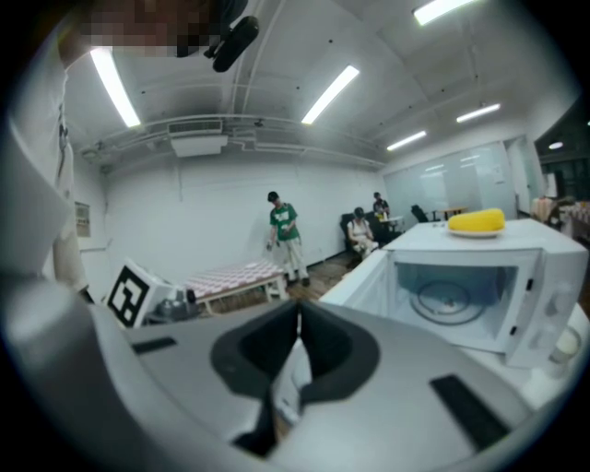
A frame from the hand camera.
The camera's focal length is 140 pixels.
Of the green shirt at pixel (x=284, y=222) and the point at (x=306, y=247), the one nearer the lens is the green shirt at pixel (x=284, y=222).
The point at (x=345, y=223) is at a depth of 3.27 meters.
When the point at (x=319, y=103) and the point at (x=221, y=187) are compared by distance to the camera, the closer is the point at (x=319, y=103).
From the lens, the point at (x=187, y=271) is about 2.20 meters away.
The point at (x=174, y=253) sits 2.11 meters from the camera.
